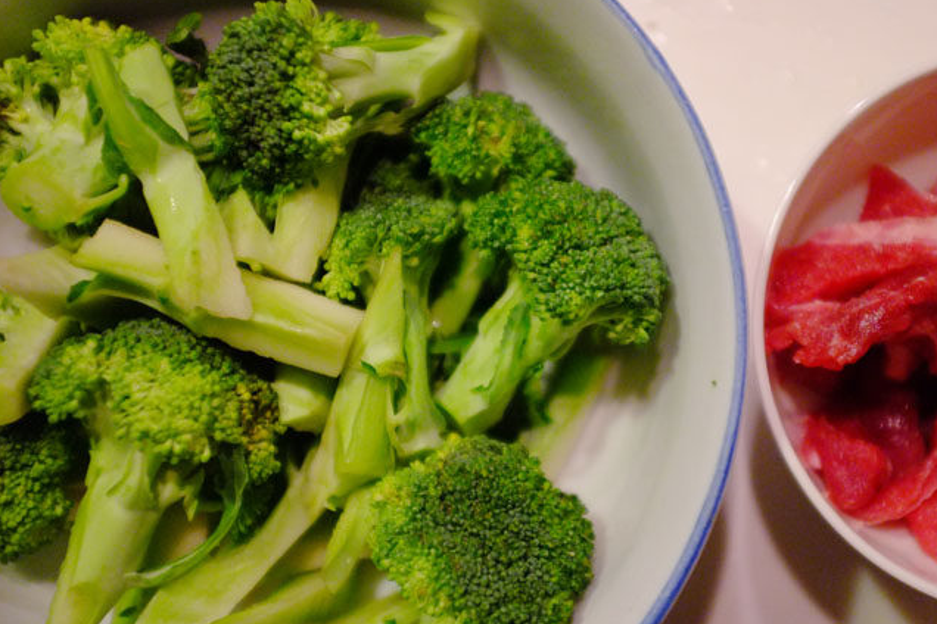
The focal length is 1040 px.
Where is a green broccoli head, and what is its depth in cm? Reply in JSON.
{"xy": [318, 86], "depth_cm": 24.4}
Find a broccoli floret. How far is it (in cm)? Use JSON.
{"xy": [143, 456], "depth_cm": 24.9}
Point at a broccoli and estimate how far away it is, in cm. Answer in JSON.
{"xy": [299, 502], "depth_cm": 26.5}
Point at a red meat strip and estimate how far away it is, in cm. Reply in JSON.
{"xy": [887, 253], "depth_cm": 26.1}
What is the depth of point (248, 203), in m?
0.258
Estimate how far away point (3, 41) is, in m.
0.266
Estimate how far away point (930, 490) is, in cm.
26.1
